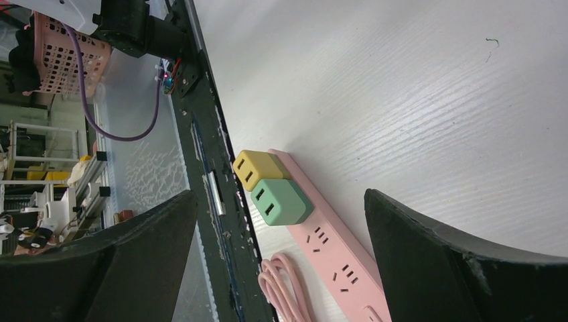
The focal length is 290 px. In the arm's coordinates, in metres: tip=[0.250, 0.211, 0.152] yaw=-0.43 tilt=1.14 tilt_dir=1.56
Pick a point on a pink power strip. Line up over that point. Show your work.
Pink power strip: pixel (343, 264)
Spot straight below the gripper: (388, 192)
Error right in the image: about -0.031 m
Error up in the image: about -0.063 m
Image right, in the arm's axes = (cos(yaw), sin(yaw)) = (cos(-0.43), sin(-0.43)) = (0.909, -0.417)
Image up, in the arm's axes = (-sin(yaw), cos(yaw)) = (0.417, 0.909)
Move = error right * image right + error up * image up = -0.031 * (0.909, -0.417) + (-0.063) * (0.417, 0.909) = (-0.054, -0.044) m
Goal = tip + move = (0.250, 0.211) + (-0.054, -0.044) = (0.196, 0.167) m
Length of the move = sqrt((-0.054)^2 + (-0.044)^2) = 0.070 m
Already lined up (within 0.02 m)? 0.070 >= 0.02, so no
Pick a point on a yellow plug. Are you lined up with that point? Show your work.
Yellow plug: pixel (257, 166)
Spot straight below the gripper: (388, 192)
Error right in the image: about -0.098 m
Error up in the image: about 0.025 m
Image right, in the arm's axes = (cos(yaw), sin(yaw)) = (cos(-0.43), sin(-0.43)) = (0.909, -0.417)
Image up, in the arm's axes = (-sin(yaw), cos(yaw)) = (0.417, 0.909)
Move = error right * image right + error up * image up = -0.098 * (0.909, -0.417) + 0.025 * (0.417, 0.909) = (-0.079, 0.064) m
Goal = tip + move = (0.250, 0.211) + (-0.079, 0.064) = (0.171, 0.275) m
Length of the move = sqrt((-0.079)^2 + 0.064^2) = 0.102 m
Lined up (within 0.02 m)? 0.102 >= 0.02, so no
